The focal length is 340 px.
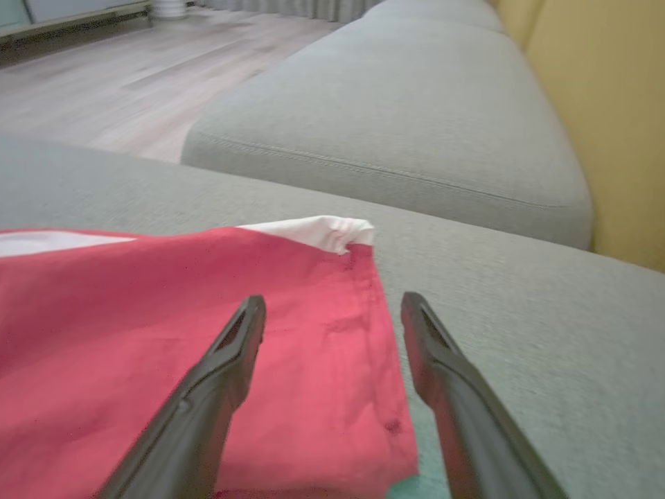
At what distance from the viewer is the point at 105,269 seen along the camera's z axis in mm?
144

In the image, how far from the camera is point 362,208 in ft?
0.943

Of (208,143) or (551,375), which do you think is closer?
(551,375)

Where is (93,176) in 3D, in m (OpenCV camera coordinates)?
(-0.195, -0.060, 0.277)

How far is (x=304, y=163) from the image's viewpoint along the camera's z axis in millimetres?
435

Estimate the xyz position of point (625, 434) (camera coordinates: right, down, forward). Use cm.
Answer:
(13.4, 8.4, 14.6)

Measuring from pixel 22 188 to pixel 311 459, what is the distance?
291mm

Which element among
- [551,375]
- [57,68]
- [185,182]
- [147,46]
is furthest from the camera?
[147,46]

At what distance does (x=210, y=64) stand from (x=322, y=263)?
6.780ft

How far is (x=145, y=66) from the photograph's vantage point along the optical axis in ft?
5.996

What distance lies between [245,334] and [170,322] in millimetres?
86

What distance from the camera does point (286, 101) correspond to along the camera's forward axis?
496 mm

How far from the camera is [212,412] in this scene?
0.223ft

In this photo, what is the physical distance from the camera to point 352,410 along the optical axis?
5.35 inches

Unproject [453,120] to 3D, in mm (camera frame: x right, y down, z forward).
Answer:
(163, -174, 476)

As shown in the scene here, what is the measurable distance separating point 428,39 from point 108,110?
1.237 metres

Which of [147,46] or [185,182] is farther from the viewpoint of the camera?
[147,46]

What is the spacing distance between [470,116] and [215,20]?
121.68 inches

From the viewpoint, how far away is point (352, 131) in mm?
446

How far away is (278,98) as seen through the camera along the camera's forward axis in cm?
50.3

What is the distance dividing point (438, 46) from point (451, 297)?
774 mm

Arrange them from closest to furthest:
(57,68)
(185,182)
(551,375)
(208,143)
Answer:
(551,375)
(185,182)
(208,143)
(57,68)

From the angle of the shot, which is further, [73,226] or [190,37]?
[190,37]
